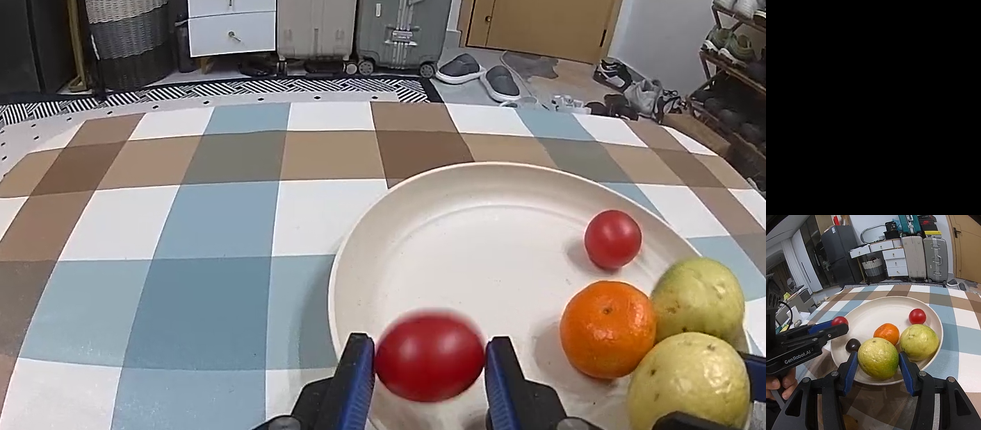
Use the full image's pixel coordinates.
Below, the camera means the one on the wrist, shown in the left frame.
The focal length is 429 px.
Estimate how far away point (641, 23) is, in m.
1.956
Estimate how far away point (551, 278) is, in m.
0.209
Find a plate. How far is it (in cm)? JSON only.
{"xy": [442, 231], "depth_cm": 21.8}
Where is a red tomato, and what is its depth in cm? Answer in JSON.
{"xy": [430, 365], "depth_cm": 10.8}
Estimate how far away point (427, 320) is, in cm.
11.5
